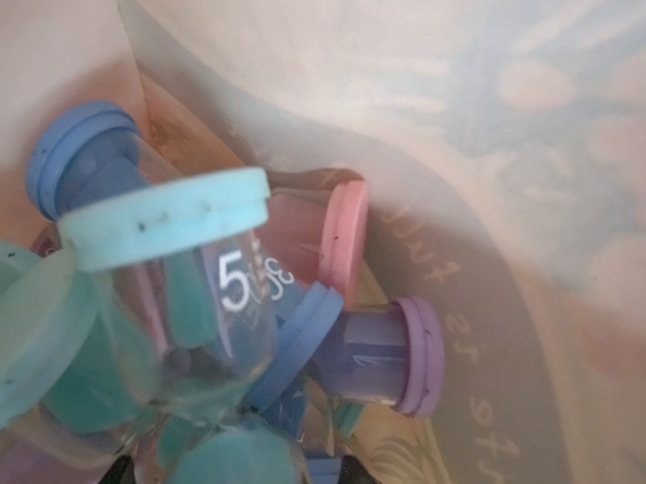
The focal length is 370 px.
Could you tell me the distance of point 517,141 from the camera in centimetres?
8.7

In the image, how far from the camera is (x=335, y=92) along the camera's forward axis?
0.099 m

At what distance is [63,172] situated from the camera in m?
0.094

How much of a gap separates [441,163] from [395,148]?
1.2 cm

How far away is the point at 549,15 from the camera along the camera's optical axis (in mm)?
72

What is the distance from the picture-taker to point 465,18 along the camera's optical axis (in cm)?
7.7

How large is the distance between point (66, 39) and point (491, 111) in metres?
0.108

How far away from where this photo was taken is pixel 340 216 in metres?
0.116

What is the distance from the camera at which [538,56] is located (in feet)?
0.249

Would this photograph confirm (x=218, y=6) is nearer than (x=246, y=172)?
No

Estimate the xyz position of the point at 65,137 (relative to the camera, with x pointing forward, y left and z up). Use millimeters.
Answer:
(92, 71, 27)

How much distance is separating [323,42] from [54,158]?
0.251 feet

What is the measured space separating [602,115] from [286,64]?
0.063 metres

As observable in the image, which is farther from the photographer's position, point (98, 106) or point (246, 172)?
point (98, 106)

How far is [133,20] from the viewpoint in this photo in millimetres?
103

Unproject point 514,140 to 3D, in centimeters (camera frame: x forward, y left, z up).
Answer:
(8.8, -3.7, 1.9)

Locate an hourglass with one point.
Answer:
[210, 346]
